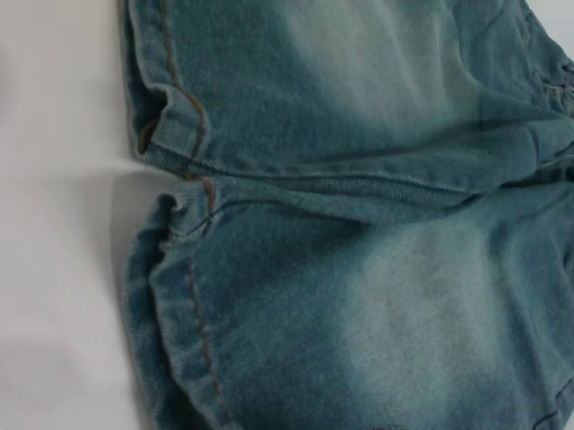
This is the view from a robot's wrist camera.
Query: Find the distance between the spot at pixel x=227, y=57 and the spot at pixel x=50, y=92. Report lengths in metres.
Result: That's roughly 0.069 m.
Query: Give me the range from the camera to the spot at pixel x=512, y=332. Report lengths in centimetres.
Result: Its depth is about 32.3 cm.
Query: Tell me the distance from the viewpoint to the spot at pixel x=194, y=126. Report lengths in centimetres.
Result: Roughly 16.8 cm.
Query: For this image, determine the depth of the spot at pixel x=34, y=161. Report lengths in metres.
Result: It's roughly 0.141 m from the lens.
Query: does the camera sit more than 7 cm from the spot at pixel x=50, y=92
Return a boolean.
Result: true
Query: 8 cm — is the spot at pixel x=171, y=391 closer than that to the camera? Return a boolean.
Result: false
